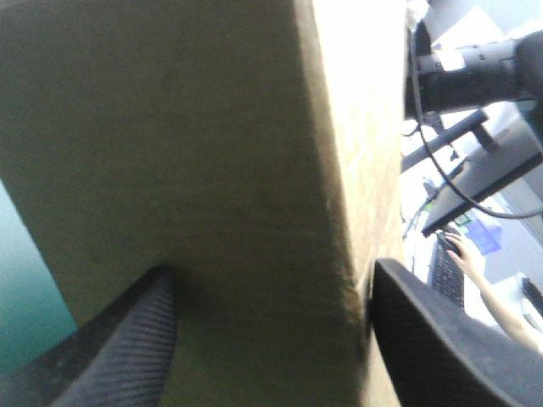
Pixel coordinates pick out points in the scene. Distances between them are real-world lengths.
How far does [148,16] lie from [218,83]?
19mm

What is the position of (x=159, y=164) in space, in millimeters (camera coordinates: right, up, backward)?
(-26, 4, -102)

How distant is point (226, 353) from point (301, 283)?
39 mm

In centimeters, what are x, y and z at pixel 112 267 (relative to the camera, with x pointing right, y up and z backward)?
(-4.6, -2.5, -12.5)

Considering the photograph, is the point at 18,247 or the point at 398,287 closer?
the point at 398,287

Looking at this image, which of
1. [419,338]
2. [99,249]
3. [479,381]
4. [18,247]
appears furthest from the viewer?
[18,247]

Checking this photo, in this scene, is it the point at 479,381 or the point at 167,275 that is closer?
the point at 479,381

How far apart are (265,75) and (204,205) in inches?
1.43

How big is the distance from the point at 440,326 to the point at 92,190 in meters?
0.090

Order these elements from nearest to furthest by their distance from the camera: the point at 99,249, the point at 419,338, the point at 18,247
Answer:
the point at 419,338, the point at 99,249, the point at 18,247

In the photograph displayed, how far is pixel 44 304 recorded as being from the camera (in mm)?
358

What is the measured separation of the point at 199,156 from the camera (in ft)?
0.316

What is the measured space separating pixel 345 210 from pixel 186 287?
52 millimetres

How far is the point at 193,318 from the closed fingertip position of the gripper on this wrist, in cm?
2.4

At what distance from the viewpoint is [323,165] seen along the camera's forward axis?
8.7 centimetres

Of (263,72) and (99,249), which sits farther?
(99,249)

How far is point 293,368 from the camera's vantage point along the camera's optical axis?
116mm

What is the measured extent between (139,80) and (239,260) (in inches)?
1.93

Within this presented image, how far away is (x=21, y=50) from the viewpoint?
101 millimetres

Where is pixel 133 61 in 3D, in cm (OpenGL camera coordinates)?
(-2.9, 2.6, -9.2)

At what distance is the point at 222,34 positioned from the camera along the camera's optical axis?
82 millimetres

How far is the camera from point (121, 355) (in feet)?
0.270

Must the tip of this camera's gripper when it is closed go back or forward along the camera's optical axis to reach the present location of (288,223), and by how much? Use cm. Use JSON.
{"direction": "back", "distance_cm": 2.4}

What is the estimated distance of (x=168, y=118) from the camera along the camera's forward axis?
0.095 meters

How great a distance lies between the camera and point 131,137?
0.332 feet

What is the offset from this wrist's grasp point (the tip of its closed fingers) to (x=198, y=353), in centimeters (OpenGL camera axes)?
(-2.3, -2.0, -0.8)

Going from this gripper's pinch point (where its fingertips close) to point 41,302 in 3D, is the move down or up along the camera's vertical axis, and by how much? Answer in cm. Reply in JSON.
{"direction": "down", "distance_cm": 7.0}
